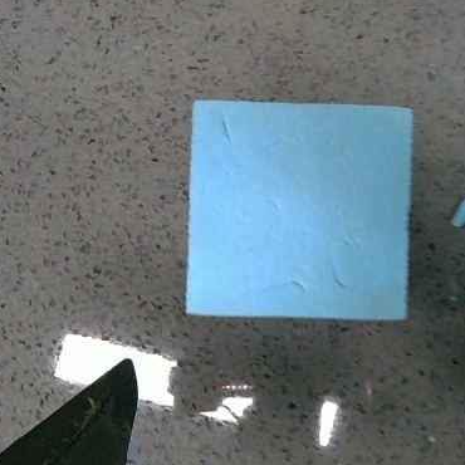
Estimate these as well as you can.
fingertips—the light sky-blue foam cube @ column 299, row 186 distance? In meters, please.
0.053 m
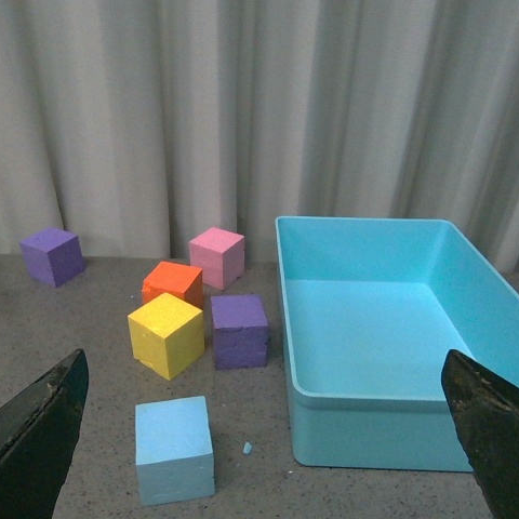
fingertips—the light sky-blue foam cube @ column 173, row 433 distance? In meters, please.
0.275 m
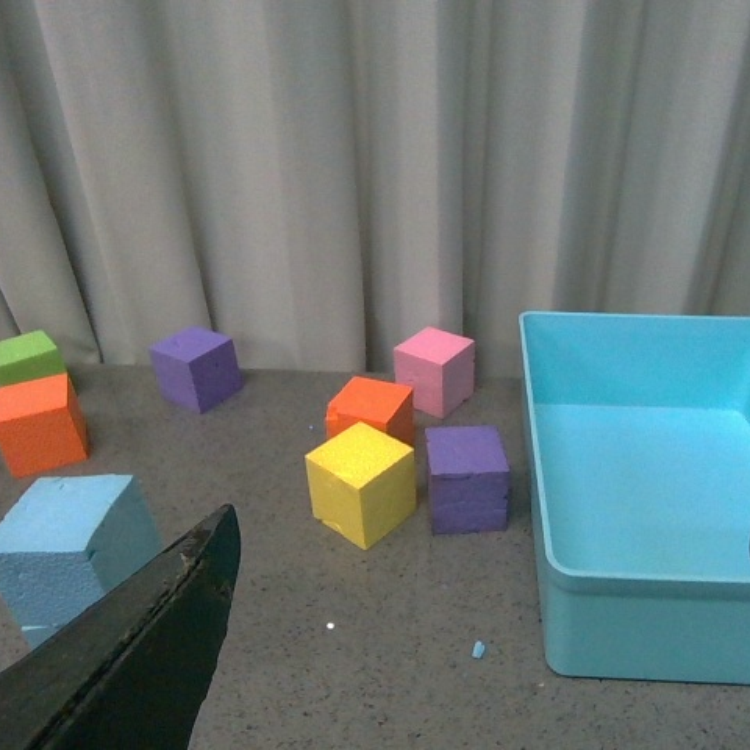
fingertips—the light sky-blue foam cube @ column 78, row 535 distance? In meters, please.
0.296 m
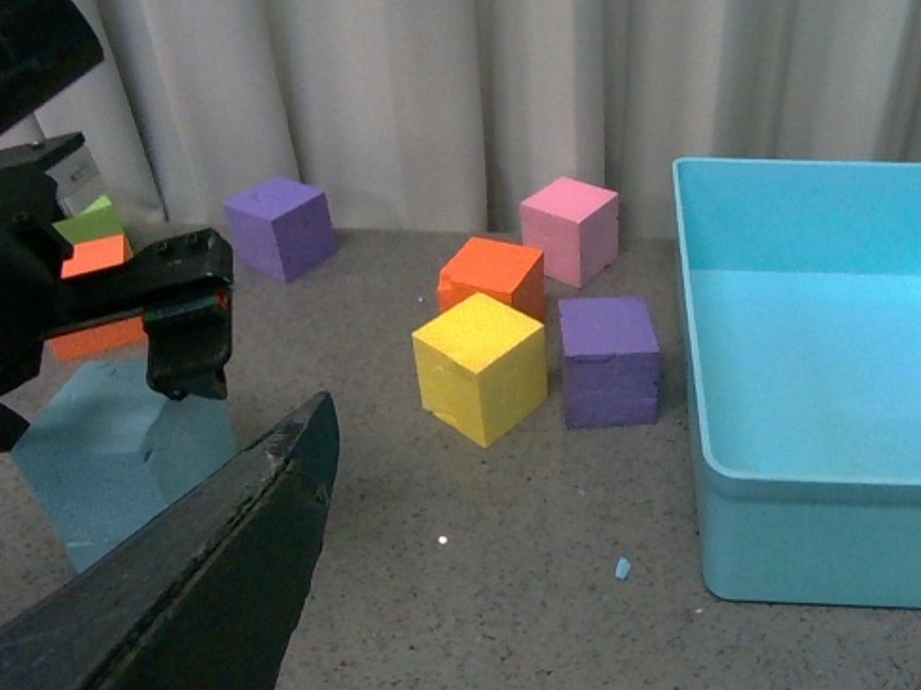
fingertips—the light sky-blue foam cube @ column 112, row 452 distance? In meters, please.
0.290 m
